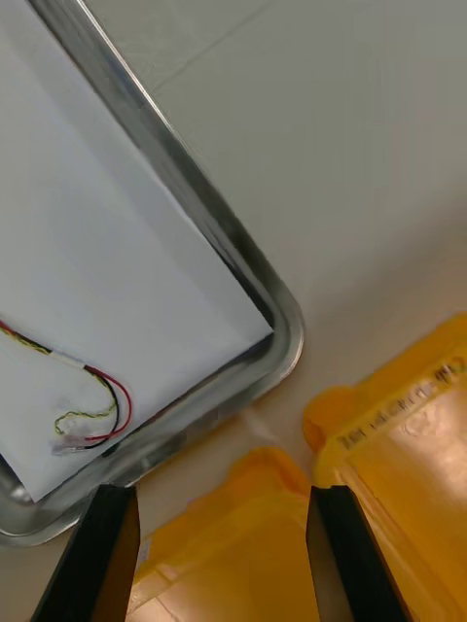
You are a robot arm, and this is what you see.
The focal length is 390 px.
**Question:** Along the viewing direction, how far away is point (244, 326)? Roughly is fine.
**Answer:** 26 cm from the camera.

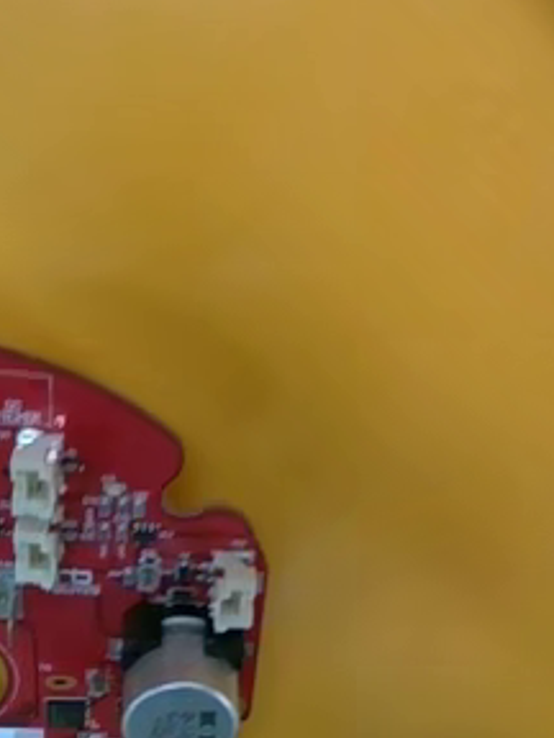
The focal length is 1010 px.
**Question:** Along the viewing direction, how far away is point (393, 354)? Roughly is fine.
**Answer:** 14 cm from the camera.

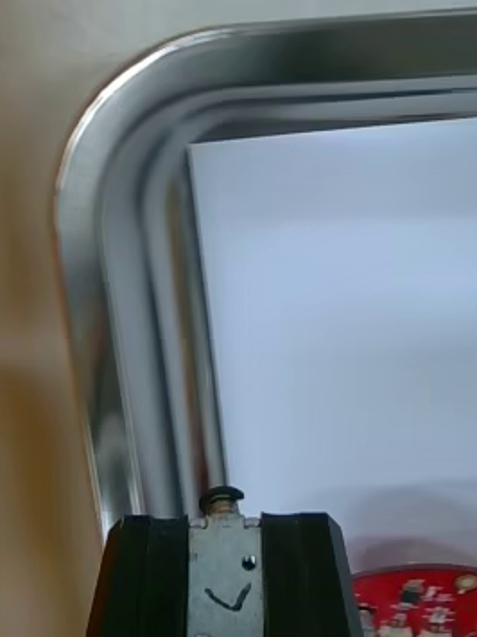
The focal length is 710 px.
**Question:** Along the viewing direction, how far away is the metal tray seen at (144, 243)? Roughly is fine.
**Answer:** 16 cm from the camera.

